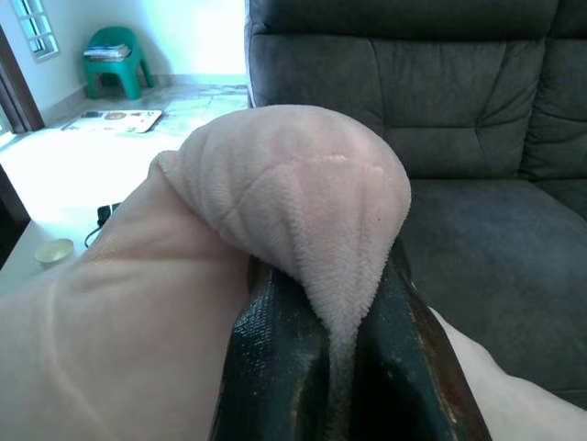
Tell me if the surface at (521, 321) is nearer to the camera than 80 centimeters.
yes

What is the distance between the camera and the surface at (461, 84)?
83.6 centimeters

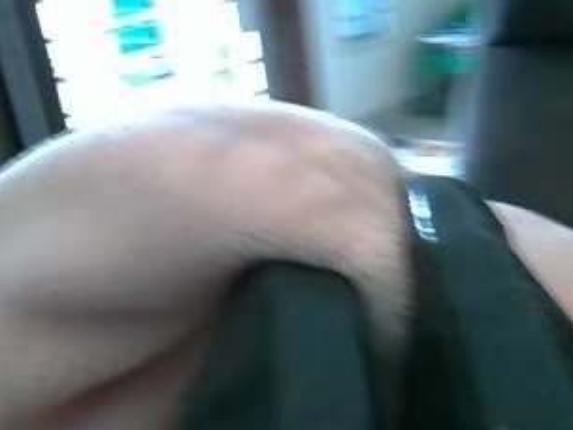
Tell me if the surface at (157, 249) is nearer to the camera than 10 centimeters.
yes

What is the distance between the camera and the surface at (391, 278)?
7.1 centimeters

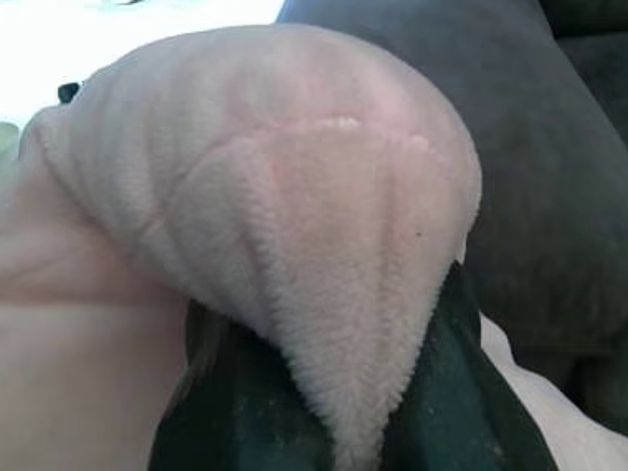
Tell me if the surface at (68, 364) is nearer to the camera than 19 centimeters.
yes

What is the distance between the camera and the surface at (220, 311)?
6.6 centimeters

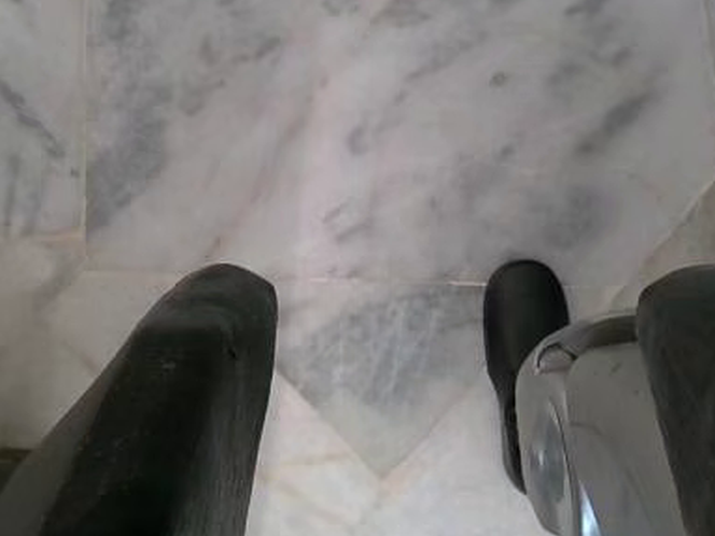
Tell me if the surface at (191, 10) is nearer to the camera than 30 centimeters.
no

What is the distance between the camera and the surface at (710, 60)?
58.9 centimeters

